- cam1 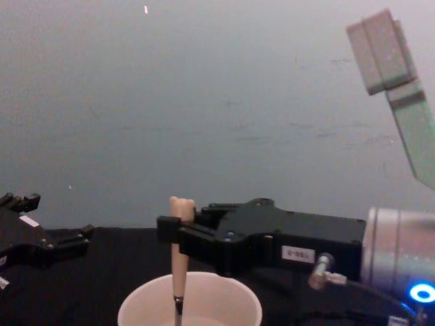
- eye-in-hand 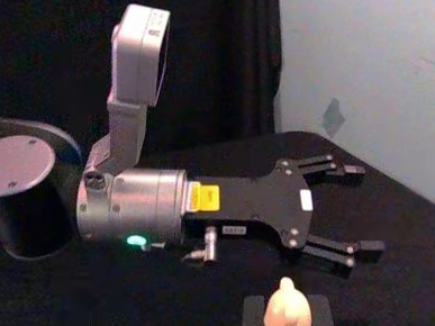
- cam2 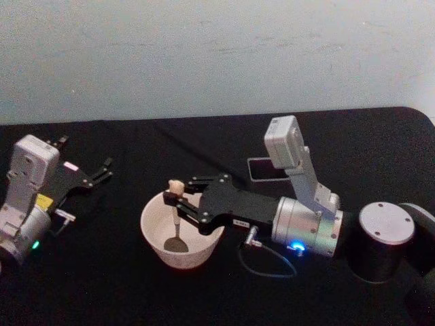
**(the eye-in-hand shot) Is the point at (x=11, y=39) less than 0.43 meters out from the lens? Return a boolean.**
false

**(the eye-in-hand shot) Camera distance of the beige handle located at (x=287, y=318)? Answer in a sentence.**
The beige handle located at (x=287, y=318) is at a depth of 0.135 meters.

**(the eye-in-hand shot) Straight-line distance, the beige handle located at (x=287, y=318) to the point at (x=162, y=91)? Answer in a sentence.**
Going straight from the beige handle located at (x=287, y=318) to the point at (x=162, y=91) covers 0.809 meters.

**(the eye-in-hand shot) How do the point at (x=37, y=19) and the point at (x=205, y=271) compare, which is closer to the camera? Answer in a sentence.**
Of the point at (x=37, y=19) and the point at (x=205, y=271), the lower depth value goes to the point at (x=205, y=271).

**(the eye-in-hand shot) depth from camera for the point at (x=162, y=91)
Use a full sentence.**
The distance between the camera and the point at (x=162, y=91) comes out to 0.910 meters.

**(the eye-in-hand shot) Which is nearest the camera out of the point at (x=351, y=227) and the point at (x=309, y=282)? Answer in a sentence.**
In the depth comparison of the point at (x=351, y=227) and the point at (x=309, y=282), the closer one is the point at (x=309, y=282).

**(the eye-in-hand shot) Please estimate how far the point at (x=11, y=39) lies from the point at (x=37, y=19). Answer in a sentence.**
From the point at (x=11, y=39) to the point at (x=37, y=19) it is 0.056 meters.

